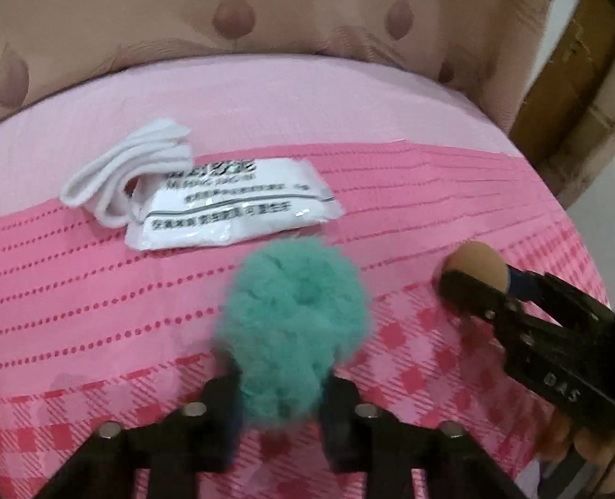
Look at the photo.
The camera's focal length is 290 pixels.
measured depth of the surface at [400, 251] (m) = 0.175
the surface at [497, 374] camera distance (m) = 0.142
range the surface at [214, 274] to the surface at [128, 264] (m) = 0.047
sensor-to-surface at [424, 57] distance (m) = 0.402
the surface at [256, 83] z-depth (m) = 0.258
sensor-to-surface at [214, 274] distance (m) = 0.137
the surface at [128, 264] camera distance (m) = 0.127
